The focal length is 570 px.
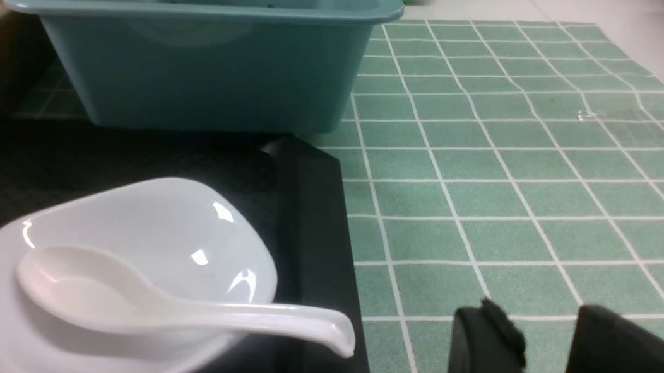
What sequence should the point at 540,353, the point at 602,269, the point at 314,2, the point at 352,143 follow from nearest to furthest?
the point at 540,353
the point at 602,269
the point at 352,143
the point at 314,2

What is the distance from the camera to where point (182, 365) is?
22.0cm

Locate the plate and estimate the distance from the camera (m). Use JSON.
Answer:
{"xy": [159, 220], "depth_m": 0.295}

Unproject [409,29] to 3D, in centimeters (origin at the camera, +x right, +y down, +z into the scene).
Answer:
(8.1, -16.4, 60.4)

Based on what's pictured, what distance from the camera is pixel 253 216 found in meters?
0.342

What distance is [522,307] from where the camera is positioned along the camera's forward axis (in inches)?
11.83

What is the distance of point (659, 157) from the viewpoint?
1.417 feet

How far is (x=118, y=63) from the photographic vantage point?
344mm

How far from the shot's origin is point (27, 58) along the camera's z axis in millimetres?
405

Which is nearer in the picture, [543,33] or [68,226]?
[68,226]

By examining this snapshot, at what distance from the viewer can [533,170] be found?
40.6 centimetres

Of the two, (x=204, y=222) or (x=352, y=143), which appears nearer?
(x=204, y=222)

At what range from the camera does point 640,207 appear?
1.245 ft

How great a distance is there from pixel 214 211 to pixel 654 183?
12.01 inches

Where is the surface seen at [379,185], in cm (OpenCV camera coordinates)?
(3.1, -0.1, 37.8)

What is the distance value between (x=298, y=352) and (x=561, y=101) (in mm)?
359

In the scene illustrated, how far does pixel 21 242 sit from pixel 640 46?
60.0cm

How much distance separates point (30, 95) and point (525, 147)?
0.374m

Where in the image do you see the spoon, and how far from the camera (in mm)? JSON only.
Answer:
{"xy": [191, 314], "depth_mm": 237}
